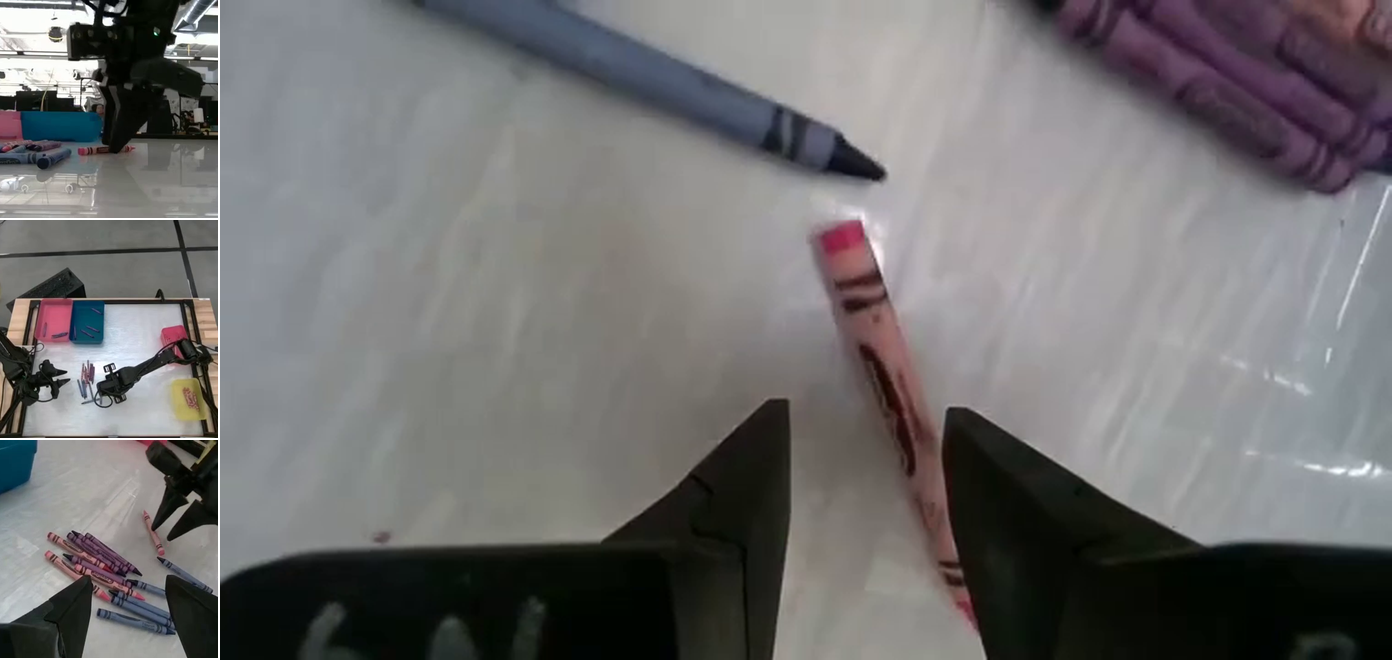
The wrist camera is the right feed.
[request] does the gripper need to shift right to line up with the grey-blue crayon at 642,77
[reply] No
